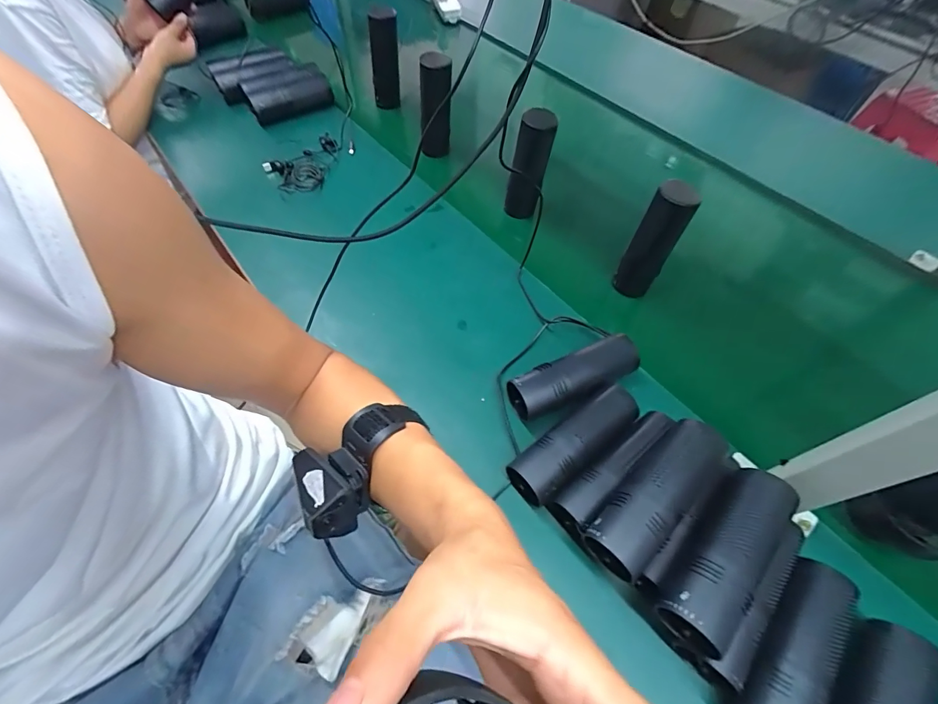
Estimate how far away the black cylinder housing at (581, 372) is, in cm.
51.2
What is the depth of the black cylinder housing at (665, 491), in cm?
39.3
